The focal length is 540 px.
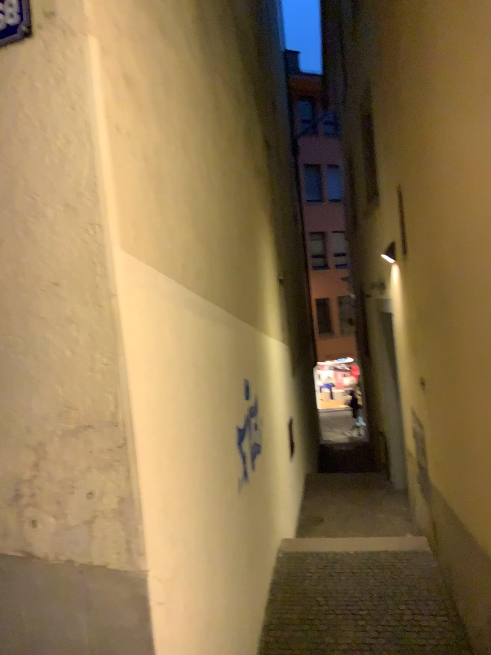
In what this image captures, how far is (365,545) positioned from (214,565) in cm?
280

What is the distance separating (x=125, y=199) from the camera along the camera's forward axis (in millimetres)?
1777

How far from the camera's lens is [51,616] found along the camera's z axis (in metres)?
1.83

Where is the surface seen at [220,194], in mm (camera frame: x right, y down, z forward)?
(-152, -783, 3352)

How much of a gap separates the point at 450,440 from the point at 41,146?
10.5 ft

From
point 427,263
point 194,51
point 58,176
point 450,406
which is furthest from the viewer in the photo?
point 450,406

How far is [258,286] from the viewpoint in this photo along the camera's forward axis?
474 cm

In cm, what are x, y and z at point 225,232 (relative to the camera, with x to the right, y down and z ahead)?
(-12, -56, 346)

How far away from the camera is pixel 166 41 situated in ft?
8.00

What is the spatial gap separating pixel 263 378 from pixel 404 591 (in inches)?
75.7

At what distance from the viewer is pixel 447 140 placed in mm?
2639

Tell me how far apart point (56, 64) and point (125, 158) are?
13.5 inches

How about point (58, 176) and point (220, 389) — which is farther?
point (220, 389)

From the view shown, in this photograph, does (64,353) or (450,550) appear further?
(450,550)

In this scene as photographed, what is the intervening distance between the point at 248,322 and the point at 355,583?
2237 millimetres

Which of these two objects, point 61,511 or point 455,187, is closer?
point 61,511

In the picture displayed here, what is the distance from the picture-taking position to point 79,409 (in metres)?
1.75

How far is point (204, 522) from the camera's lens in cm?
242

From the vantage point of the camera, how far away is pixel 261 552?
365cm

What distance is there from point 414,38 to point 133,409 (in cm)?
287

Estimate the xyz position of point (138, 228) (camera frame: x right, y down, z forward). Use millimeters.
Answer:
(-366, -319, 1855)

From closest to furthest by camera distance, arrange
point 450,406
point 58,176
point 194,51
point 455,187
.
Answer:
point 58,176 → point 455,187 → point 194,51 → point 450,406

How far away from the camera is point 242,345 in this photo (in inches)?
147
